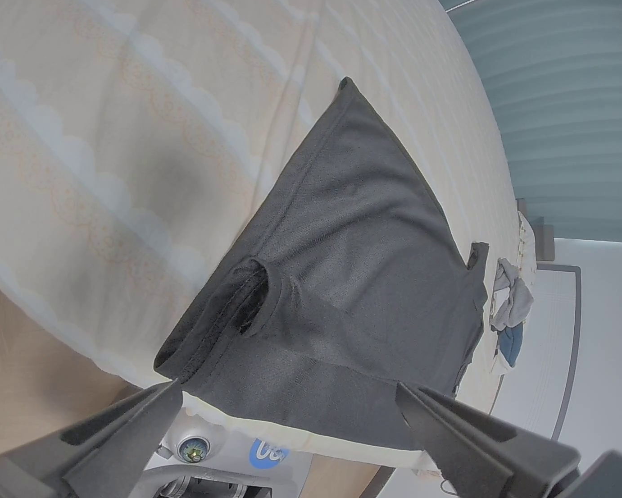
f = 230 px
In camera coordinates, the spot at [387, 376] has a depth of 231 mm.
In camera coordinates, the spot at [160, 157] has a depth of 110 mm.
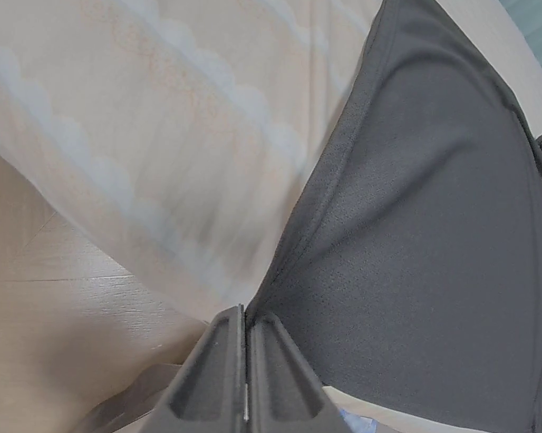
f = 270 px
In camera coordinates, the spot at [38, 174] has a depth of 116 mm.
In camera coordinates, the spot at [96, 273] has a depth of 444 mm.
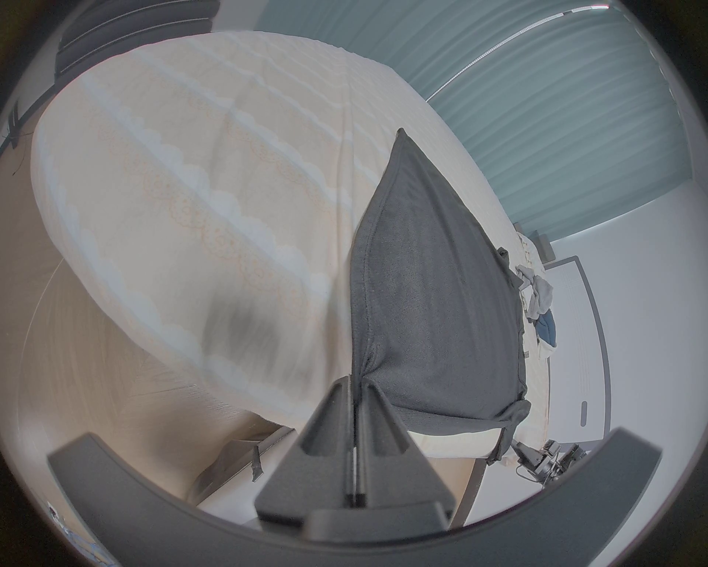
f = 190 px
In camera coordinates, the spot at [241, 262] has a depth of 98 mm.
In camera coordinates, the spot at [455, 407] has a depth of 169 mm.
